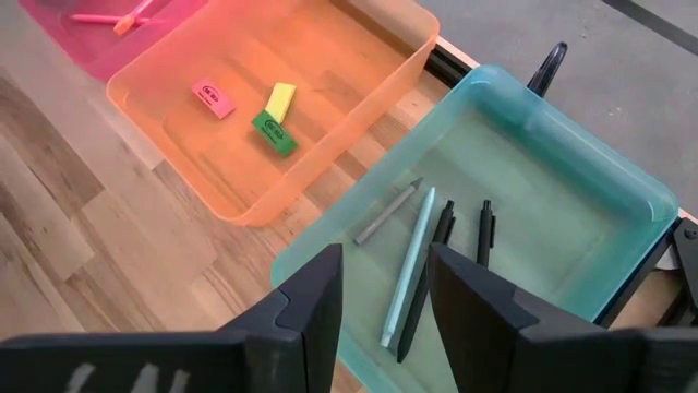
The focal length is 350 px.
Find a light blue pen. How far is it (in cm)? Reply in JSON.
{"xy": [408, 278], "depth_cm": 31.0}
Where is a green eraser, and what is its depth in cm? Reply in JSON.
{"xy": [269, 129], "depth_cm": 34.9}
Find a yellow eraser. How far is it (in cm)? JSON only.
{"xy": [281, 94], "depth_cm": 36.7}
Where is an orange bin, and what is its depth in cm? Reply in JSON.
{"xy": [345, 48], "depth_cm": 38.8}
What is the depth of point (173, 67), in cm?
35.0
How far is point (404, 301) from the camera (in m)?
0.31
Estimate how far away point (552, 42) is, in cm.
139.7
